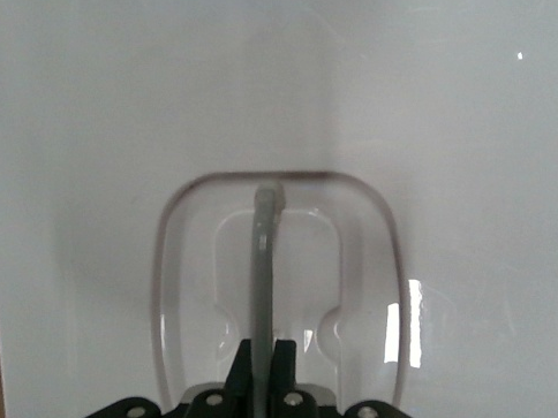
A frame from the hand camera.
Depth to the thin upright handle @ (264, 266), please. I need it in cm.
16.3 cm
What's the distance between the lid @ (95, 162) and the thin upright handle @ (264, 266), in cm?
7.5 cm
Compute the depth of the lid @ (95, 162) in camera coordinates. I need it in cm.
17.1 cm
Report the depth value at pixel (543, 273). I need it in cm.
15.8 cm
